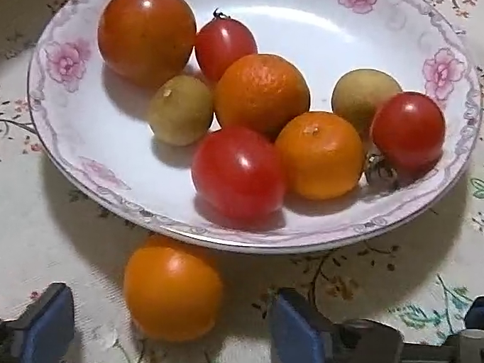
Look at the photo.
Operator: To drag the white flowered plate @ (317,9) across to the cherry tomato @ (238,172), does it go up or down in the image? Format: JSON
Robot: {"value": "down"}
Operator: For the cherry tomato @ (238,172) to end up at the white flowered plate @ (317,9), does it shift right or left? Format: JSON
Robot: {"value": "right"}
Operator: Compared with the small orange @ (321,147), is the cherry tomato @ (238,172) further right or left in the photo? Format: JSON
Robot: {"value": "left"}
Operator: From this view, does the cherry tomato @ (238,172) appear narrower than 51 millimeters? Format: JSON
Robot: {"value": true}
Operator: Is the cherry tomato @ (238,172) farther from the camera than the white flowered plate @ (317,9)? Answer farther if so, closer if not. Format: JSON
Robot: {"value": "closer"}
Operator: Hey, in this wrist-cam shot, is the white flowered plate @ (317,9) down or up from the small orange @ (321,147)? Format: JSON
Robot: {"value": "up"}
